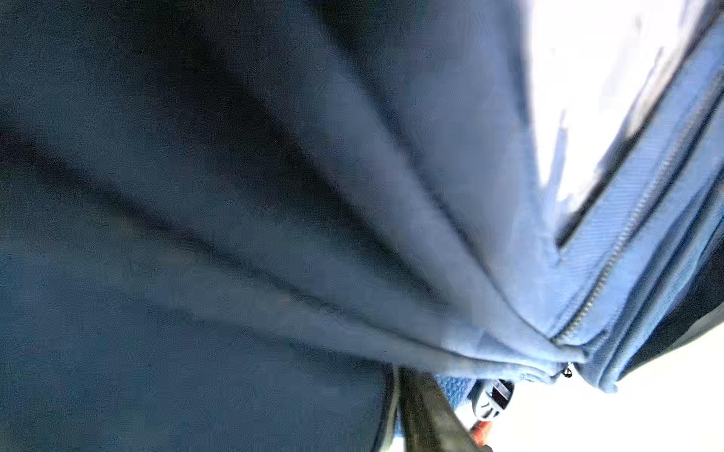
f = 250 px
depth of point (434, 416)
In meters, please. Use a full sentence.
Seen from the camera, point (434, 416) lies at a depth of 0.066 m.
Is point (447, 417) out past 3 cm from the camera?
yep
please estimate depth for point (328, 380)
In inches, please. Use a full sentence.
Point (328, 380) is at a depth of 2.8 in.
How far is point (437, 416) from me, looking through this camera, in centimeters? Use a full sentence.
From the lens, point (437, 416) is about 6.6 cm away.
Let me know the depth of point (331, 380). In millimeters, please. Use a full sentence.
Point (331, 380) lies at roughly 71 mm from the camera.
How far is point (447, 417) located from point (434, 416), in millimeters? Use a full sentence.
Measured point to point, point (447, 417) and point (434, 416) are 3 mm apart.
